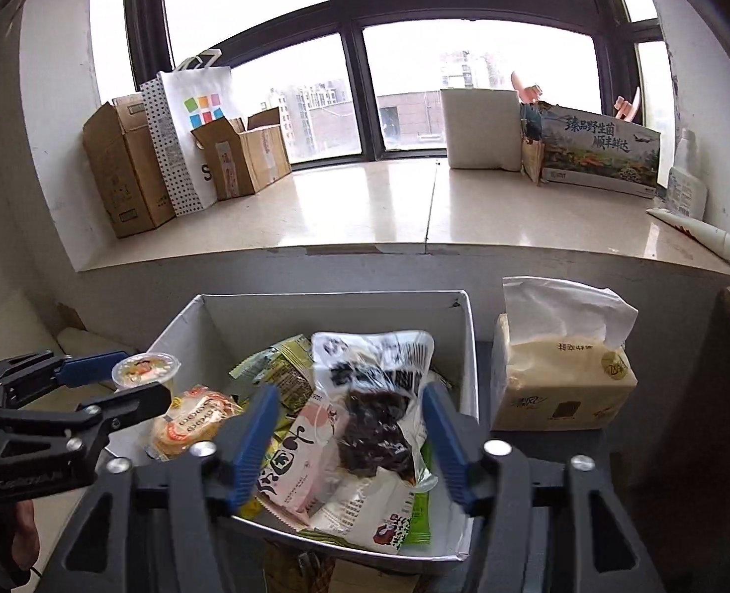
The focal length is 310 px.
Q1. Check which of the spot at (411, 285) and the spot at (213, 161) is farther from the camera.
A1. The spot at (213, 161)

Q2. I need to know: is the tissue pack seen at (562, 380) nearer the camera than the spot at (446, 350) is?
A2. Yes

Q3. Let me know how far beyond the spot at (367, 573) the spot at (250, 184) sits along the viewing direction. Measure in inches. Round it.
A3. Approx. 21in

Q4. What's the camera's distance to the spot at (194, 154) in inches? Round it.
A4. Approx. 25in

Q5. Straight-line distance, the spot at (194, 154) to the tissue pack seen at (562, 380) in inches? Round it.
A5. Approx. 33in

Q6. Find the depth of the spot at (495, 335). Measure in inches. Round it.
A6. Approx. 12in

